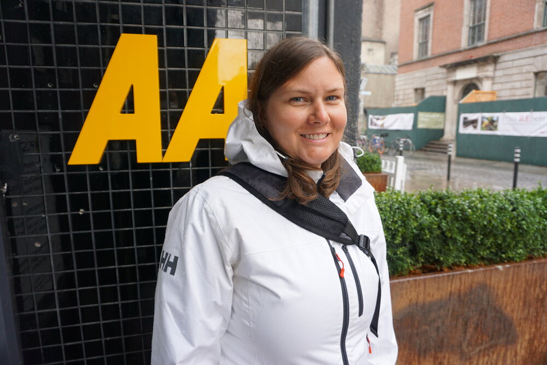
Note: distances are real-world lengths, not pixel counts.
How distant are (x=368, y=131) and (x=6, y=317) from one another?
83.2ft

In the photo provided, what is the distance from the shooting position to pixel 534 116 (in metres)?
14.4

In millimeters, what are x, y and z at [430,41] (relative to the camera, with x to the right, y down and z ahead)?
(10303, -9242, 25281)

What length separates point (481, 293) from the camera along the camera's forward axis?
2.80m

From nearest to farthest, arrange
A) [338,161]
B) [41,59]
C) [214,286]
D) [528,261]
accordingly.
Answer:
[214,286] → [338,161] → [41,59] → [528,261]

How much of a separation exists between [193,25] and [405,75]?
91.5 feet

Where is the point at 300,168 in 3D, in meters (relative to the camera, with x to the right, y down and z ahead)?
(0.10, -0.05, 1.43)

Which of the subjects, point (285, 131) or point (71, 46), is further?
point (71, 46)

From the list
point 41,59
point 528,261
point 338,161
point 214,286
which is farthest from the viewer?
point 528,261

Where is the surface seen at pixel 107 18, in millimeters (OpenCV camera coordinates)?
(-1065, -1049, 2467)

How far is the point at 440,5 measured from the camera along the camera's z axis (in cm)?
2425

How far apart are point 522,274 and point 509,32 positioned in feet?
70.6

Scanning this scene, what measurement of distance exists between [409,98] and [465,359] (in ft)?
89.1

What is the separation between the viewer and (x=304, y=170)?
1434 millimetres

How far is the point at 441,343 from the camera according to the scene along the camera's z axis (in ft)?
9.14

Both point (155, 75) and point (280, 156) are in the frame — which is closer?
point (280, 156)

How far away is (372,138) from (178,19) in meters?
19.7

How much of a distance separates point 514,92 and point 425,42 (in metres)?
8.28

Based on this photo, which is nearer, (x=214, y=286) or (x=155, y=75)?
(x=214, y=286)

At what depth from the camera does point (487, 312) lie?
2826 mm

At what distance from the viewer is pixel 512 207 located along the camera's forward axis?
3002 mm

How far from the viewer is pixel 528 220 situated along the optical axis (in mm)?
2926

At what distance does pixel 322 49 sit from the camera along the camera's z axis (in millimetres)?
1377
